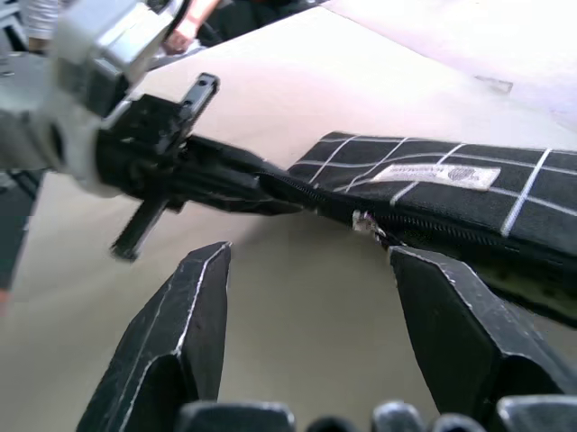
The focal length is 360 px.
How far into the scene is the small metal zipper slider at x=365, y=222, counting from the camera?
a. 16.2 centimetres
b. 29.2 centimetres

a

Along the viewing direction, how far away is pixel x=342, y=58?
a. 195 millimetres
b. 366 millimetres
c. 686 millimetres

b

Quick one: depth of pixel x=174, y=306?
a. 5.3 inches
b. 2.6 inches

b

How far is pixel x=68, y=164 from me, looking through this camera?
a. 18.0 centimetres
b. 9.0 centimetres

a

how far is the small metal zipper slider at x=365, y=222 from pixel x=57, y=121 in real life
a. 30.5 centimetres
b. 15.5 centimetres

b

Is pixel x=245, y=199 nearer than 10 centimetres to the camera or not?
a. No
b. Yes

a

